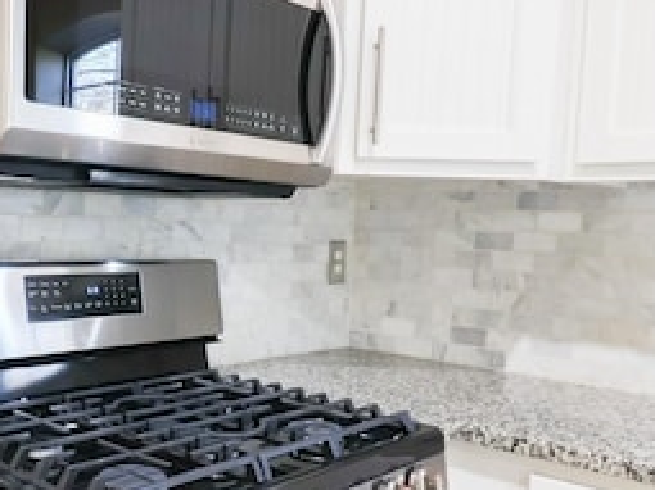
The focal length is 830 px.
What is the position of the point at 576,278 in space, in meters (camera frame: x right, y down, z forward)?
(0.54, 0.08, 2.03)

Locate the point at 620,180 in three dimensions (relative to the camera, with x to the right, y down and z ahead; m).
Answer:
(0.53, -0.11, 1.74)

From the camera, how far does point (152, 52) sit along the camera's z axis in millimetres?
1248

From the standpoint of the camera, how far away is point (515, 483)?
150cm

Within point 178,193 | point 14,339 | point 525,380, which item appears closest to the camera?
point 14,339

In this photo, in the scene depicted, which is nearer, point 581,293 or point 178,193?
point 178,193

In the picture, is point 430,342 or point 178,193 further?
point 430,342

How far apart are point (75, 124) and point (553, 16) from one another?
1021 millimetres

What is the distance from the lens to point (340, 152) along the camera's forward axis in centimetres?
169

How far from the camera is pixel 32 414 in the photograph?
1297mm

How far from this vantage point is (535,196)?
2.07 m

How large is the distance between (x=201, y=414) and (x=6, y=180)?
51 cm

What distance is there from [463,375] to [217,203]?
0.71m

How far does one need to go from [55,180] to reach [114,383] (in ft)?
1.62

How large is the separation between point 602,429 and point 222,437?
0.72 metres

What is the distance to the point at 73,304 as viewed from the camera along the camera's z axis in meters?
1.48

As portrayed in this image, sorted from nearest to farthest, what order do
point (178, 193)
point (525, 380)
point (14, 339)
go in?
point (14, 339), point (178, 193), point (525, 380)

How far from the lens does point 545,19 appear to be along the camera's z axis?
5.72 ft

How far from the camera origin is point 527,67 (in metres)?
1.73

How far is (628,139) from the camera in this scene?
1.71m

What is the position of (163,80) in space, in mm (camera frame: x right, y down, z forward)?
(-255, -251, 1267)

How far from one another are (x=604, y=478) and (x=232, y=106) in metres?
0.85
